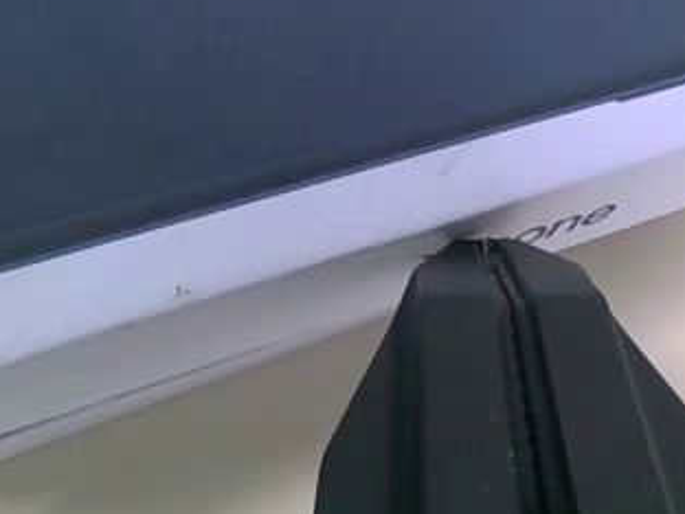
distance the surface at <124, 170> to the surface at <146, 216> = 0.5 centimeters
range to the surface at <571, 337> = 7.1 centimeters
range the surface at <218, 9> to the surface at <571, 337> = 5.2 centimeters
Euclidean the surface at <253, 27>–the surface at <159, 121> = 1.5 centimeters
the surface at <146, 216> distance to camera = 8.6 centimeters
